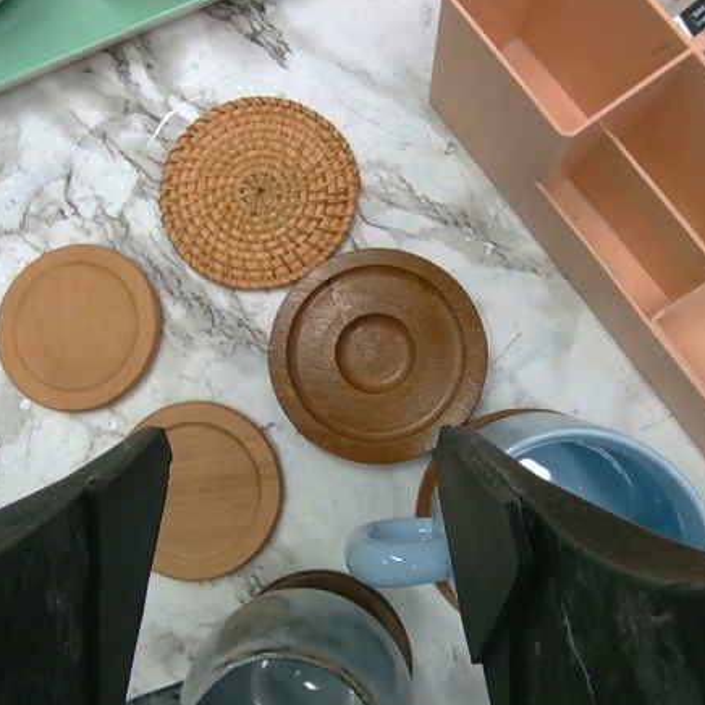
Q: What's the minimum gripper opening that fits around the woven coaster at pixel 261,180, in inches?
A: 4.1
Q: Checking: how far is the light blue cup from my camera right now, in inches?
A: 11.5
